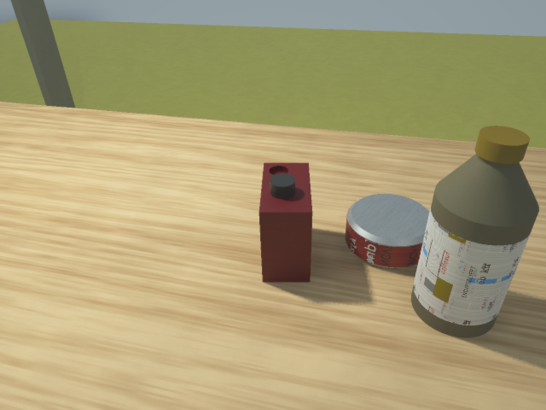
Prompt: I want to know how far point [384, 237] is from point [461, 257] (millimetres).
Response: 96 millimeters

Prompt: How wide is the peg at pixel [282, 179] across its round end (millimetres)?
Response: 22 millimeters

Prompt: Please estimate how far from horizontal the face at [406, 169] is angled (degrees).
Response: 0 deg

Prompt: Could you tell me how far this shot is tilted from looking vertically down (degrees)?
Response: 56 deg

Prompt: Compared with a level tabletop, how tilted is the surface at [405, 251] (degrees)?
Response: 90 deg

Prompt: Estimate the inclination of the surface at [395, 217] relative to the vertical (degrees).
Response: 90 deg

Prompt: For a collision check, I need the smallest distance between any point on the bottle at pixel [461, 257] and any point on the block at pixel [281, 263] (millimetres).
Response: 90 millimeters

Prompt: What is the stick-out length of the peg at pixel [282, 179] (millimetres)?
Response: 12 millimeters

